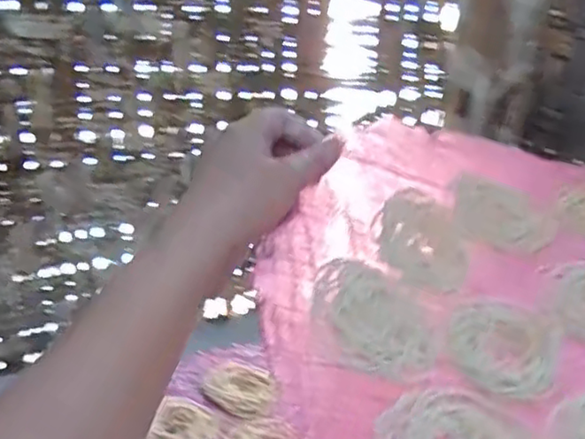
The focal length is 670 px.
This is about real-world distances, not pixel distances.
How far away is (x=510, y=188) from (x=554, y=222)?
4.0 centimetres

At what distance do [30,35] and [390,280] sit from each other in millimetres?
514

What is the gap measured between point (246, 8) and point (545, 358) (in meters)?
0.60

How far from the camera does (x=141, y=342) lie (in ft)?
1.02

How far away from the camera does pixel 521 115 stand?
3.065 feet

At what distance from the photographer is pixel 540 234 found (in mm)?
450

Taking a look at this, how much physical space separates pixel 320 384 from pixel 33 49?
54.6 centimetres

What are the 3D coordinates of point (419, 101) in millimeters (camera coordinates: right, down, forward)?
(186, -173, 972)

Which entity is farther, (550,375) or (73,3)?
(73,3)

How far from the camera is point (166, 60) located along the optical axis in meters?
0.80

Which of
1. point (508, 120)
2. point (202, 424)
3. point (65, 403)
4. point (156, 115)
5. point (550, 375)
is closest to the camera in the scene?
point (65, 403)

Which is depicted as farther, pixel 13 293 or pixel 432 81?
pixel 432 81

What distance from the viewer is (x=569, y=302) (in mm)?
395

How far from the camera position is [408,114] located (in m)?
0.97

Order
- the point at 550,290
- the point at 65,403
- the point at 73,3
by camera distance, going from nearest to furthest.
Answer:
1. the point at 65,403
2. the point at 550,290
3. the point at 73,3

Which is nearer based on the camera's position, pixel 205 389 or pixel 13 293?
pixel 205 389

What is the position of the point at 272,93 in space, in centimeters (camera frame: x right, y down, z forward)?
(-2.7, -16.6, 88.1)

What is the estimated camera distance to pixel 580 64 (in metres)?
0.87

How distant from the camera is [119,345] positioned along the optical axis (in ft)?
1.01

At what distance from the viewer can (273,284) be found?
343 millimetres

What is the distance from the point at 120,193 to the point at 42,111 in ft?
0.44

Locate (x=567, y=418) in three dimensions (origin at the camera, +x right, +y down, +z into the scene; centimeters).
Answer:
(13.6, 9.8, 32.8)

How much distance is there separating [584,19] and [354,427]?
2.397 feet
